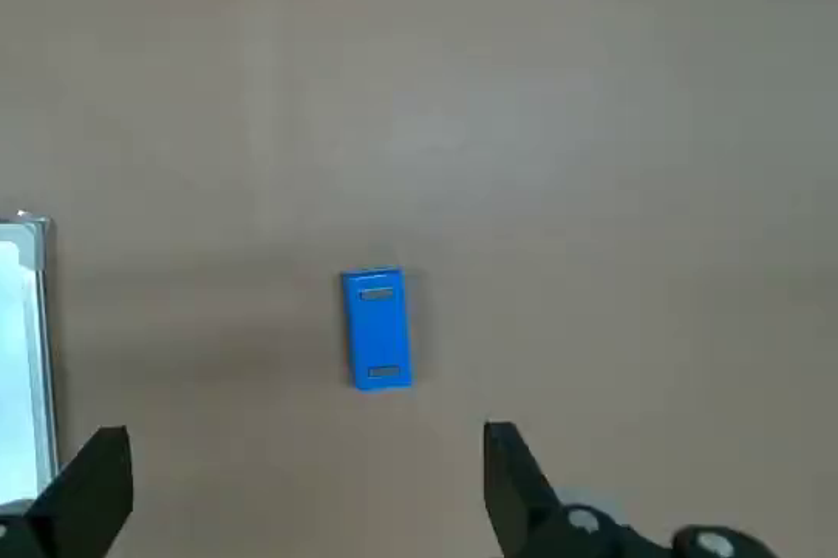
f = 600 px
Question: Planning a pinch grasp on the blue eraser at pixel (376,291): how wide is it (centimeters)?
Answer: 5.5 centimeters

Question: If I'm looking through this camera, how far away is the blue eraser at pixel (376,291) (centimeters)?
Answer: 54.1 centimeters

